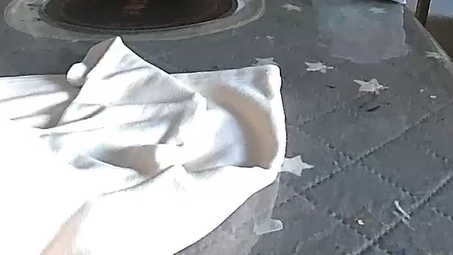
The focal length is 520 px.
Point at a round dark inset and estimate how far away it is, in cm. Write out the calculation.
Position in the image: (118, 5)
Opposite edges: (43, 10), (236, 0)
Span in the image = √((236 - 43)² + (10 - 0)²) = 193 px
True span ≈ 23.2 cm
Depth = focal length × true span / span in the image = 520 × 23.2 / 193 = 62.5 cm
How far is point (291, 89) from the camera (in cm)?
39.2
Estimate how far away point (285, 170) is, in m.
0.30
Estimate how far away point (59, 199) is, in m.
0.24
